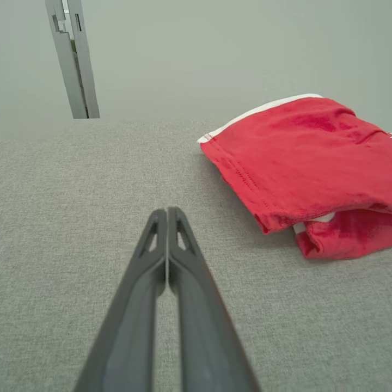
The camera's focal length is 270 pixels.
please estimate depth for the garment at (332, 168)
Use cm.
roughly 22.1 cm
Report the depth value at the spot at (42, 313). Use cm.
roughly 16.7 cm
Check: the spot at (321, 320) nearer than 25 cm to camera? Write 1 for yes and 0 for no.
1
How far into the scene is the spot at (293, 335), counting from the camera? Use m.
roughly 0.178 m
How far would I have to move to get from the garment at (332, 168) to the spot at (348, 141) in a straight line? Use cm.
roughly 6.2 cm
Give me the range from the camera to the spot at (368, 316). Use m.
roughly 0.192 m
